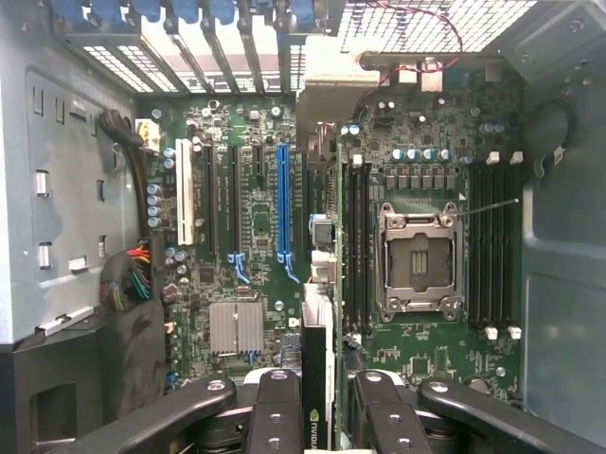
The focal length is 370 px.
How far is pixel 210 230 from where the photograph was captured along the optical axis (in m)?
0.31

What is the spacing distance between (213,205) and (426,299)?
199 millimetres

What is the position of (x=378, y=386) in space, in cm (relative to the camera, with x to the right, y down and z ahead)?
(2.1, 4.2, 10.1)

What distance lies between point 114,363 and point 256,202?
159 mm

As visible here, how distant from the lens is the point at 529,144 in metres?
0.31

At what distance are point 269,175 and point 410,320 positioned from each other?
17.5 cm

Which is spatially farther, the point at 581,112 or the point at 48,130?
the point at 581,112

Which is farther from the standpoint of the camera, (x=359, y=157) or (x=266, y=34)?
(x=359, y=157)

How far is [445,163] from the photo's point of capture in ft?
1.04

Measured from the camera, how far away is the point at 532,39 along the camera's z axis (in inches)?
9.34

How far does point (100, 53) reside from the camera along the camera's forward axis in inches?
8.87

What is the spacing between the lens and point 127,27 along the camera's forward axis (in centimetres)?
20.3

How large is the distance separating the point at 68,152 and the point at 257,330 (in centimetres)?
19.2

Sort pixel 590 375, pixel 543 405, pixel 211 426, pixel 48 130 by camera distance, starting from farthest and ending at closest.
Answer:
pixel 543 405 → pixel 590 375 → pixel 48 130 → pixel 211 426

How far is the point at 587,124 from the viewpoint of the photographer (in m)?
0.25

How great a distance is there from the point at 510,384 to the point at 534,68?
262mm

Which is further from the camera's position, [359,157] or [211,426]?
[359,157]

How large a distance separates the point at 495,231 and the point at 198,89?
0.28 m

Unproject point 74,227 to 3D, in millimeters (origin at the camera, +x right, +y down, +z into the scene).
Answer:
(-138, -2, 224)

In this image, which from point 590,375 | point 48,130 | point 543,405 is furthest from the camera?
point 543,405

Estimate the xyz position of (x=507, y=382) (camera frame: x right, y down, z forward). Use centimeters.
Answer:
(18.3, 13.5, 32.9)

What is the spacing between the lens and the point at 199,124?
12.30 inches

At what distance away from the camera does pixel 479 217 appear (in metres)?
0.32
